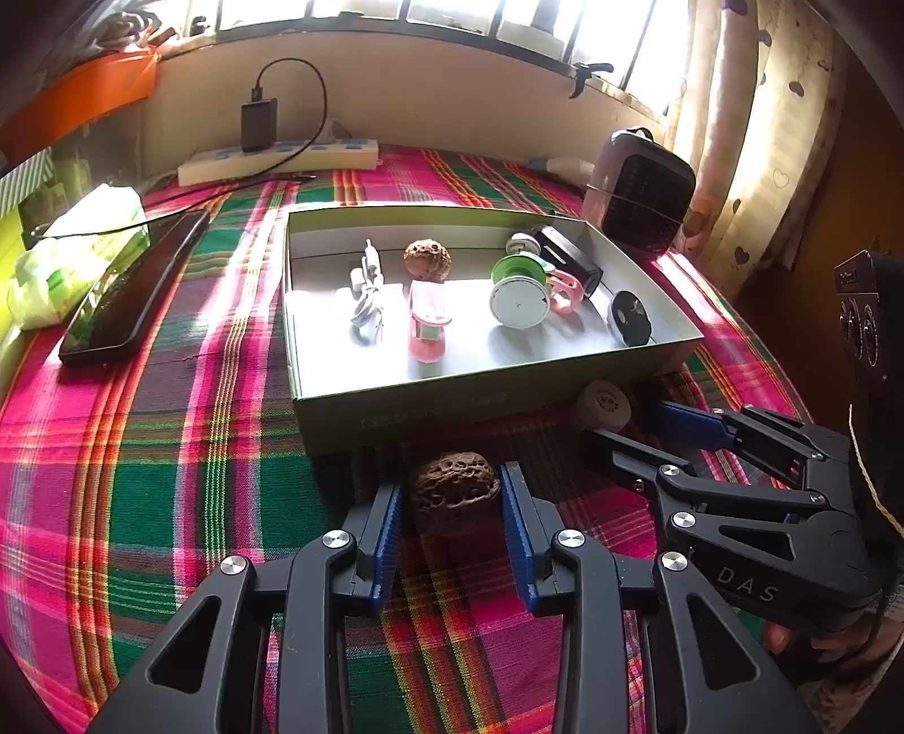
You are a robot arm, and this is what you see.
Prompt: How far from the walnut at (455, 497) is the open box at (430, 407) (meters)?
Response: Roughly 0.037 m in a straight line.

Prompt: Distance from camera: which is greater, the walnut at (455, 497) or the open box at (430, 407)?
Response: The open box is deeper.

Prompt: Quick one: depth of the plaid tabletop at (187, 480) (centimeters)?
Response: About 10.6 cm.

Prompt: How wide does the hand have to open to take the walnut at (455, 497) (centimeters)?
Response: Approximately 3.0 cm.

